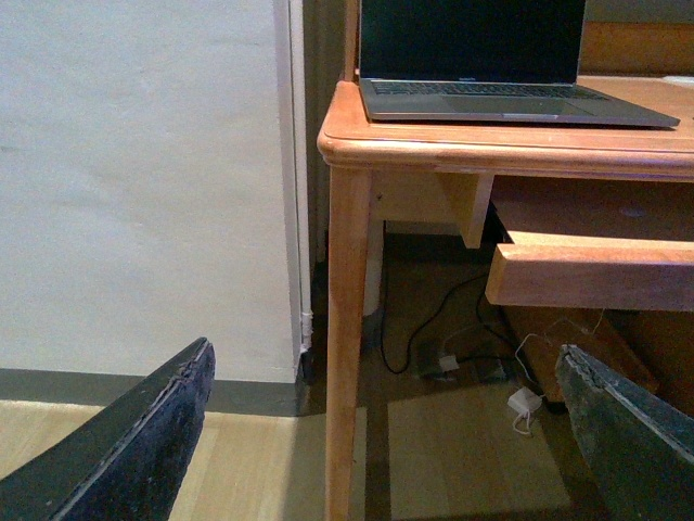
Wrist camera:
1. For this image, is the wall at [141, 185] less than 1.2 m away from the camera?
Yes
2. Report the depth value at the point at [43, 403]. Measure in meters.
1.014
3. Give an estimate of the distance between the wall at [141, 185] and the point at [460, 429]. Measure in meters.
0.843
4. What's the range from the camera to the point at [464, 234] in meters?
0.420
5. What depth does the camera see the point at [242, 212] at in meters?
0.732
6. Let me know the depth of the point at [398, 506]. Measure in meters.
0.841
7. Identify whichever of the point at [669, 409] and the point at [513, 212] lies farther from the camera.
point at [513, 212]
